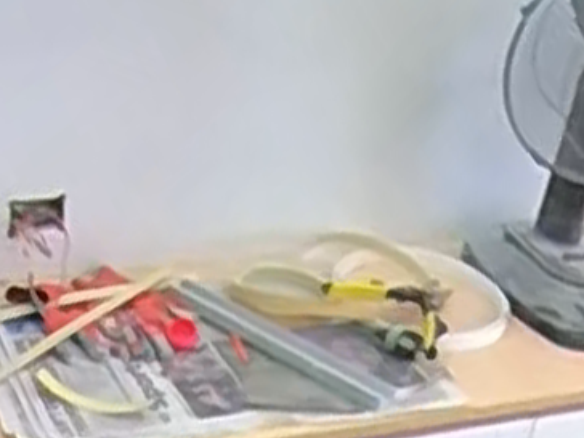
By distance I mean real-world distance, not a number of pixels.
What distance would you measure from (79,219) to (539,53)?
70.9 cm

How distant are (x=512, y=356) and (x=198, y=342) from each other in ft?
1.42

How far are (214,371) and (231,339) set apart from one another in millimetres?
117

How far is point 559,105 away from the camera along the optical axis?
75.30 inches

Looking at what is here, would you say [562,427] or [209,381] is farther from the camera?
[562,427]

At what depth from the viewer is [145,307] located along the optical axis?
1.73 m

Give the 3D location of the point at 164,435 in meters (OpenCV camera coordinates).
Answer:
(-0.149, 0.254, 1.479)

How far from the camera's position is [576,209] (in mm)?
2014

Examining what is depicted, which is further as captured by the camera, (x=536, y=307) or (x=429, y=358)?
(x=536, y=307)

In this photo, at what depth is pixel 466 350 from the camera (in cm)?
176.3

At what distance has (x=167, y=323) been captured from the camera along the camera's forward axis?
5.645ft

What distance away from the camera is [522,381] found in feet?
5.63

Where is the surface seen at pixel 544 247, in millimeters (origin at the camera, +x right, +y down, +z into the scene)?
(388, 44, 2026)

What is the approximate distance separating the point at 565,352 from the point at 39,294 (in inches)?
29.08

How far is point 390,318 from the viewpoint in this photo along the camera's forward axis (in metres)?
1.78

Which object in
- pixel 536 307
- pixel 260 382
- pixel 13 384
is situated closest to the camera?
pixel 13 384

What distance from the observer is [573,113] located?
1.98 m

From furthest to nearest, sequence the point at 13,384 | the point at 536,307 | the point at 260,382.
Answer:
1. the point at 536,307
2. the point at 260,382
3. the point at 13,384

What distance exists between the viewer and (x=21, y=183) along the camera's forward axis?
69.48 inches

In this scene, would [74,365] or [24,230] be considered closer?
[74,365]

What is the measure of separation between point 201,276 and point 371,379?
31.0 centimetres

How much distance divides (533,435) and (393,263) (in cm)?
33.5

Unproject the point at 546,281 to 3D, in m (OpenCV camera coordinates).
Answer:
(0.379, 0.094, 1.966)
